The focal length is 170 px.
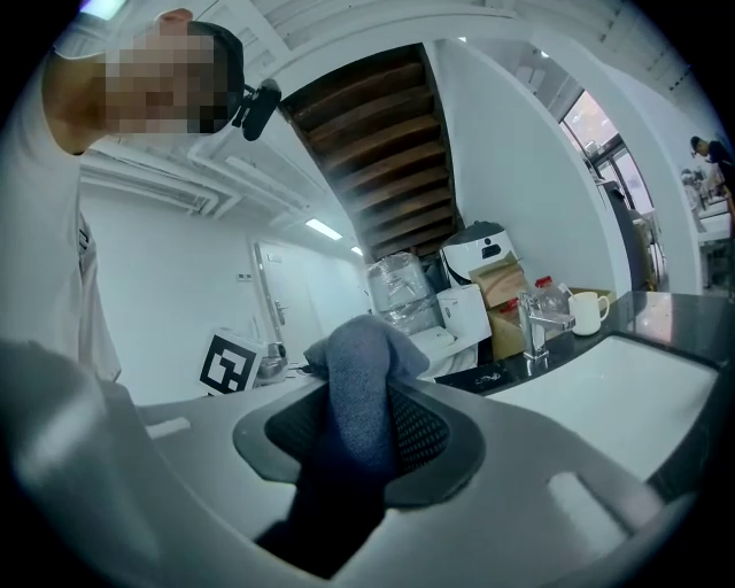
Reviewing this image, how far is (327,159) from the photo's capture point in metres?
1.421

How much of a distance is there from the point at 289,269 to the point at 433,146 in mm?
2538

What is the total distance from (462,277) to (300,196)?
2.178 m

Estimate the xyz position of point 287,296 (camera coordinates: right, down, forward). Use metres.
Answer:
(-1.150, 0.123, 2.426)

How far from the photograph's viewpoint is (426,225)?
2.197m

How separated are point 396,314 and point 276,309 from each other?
63.43 inches

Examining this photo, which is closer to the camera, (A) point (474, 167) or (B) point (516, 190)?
(B) point (516, 190)

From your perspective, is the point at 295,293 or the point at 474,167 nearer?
the point at 474,167

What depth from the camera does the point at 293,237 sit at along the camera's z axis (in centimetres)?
300.2

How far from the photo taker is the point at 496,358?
3.116 ft

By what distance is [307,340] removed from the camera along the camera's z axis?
2500mm

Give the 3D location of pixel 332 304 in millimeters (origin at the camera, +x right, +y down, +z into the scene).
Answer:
(-694, 341, 3556)

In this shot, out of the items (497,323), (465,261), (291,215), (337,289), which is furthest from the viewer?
(337,289)

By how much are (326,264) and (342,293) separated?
795 millimetres

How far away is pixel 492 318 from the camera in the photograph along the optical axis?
2.939 feet

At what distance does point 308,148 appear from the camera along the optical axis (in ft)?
4.082

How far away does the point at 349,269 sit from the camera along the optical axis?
507.4 centimetres
